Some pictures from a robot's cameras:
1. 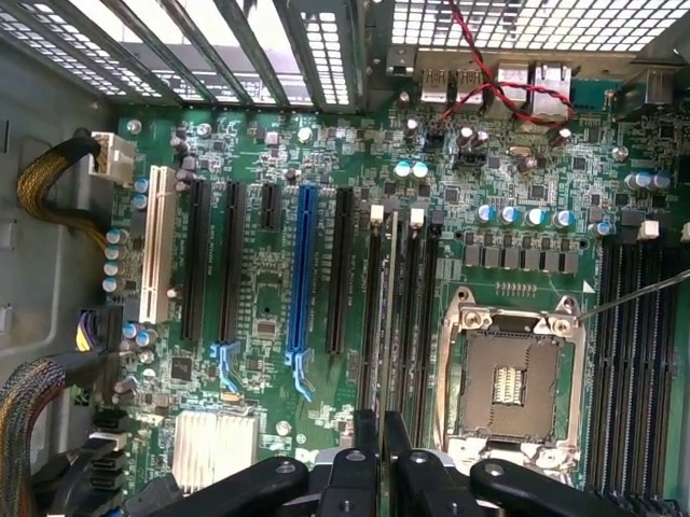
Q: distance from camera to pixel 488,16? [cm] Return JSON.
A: {"estimate_cm": 17.1}
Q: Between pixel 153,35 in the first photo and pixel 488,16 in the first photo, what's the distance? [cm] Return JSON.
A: {"estimate_cm": 13.6}
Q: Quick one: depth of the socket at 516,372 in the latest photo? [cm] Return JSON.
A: {"estimate_cm": 22.9}
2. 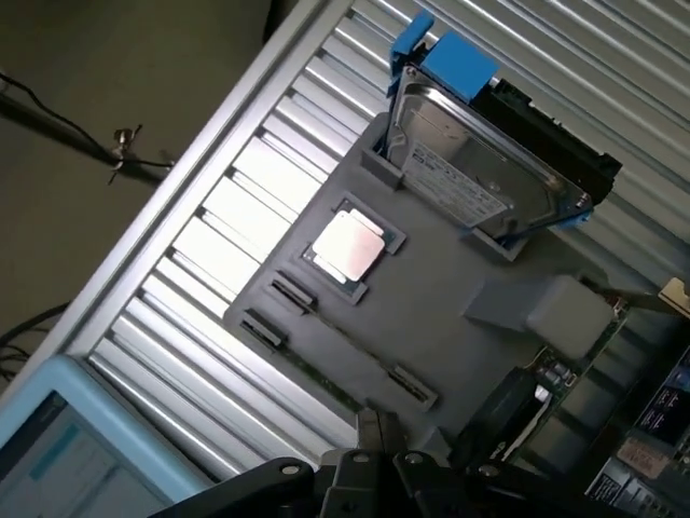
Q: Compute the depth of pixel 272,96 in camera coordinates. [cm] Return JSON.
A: {"estimate_cm": 34.1}
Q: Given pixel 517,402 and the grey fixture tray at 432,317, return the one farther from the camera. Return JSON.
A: {"estimate": "grey fixture tray at 432,317"}
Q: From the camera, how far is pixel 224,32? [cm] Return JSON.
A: {"estimate_cm": 131.0}
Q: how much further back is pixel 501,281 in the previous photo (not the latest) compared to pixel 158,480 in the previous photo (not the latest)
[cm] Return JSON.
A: {"estimate_cm": 3.2}
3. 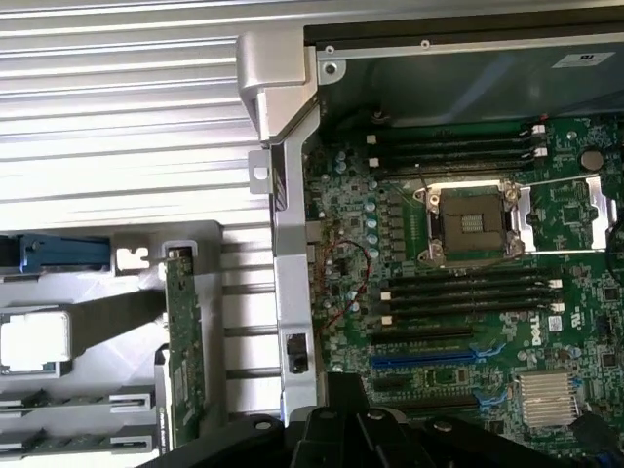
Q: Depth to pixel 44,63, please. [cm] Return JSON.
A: {"estimate_cm": 37.6}
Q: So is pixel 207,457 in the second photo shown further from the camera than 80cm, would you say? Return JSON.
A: {"estimate": false}
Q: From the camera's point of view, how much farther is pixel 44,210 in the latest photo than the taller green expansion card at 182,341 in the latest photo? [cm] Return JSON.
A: {"estimate_cm": 7.1}
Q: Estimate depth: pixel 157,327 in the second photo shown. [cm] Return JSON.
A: {"estimate_cm": 33.7}
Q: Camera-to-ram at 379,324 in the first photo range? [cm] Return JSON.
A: {"estimate_cm": 23.4}
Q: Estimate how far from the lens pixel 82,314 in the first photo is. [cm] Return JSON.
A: {"estimate_cm": 22.3}
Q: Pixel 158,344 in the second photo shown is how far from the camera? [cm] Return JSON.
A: {"estimate_cm": 33.6}
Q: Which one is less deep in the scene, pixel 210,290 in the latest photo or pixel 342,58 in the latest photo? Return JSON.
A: {"estimate": "pixel 342,58 in the latest photo"}
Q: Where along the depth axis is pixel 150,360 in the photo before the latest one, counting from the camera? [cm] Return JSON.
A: {"estimate_cm": 33.7}
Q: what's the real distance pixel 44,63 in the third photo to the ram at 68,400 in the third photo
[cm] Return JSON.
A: {"estimate_cm": 32.5}
